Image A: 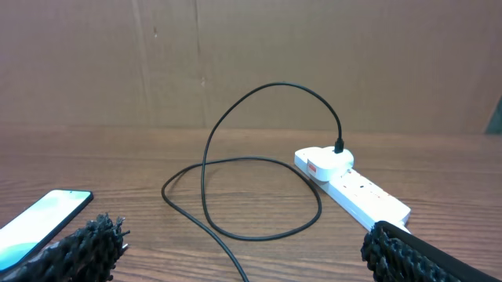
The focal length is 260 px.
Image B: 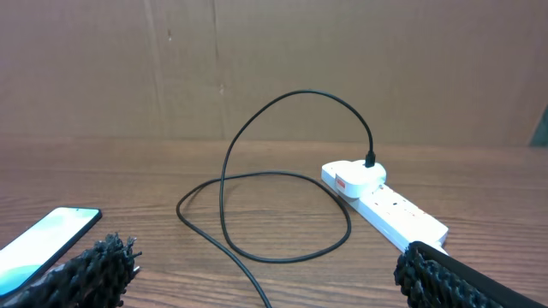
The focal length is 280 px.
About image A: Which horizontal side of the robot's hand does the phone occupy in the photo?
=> left
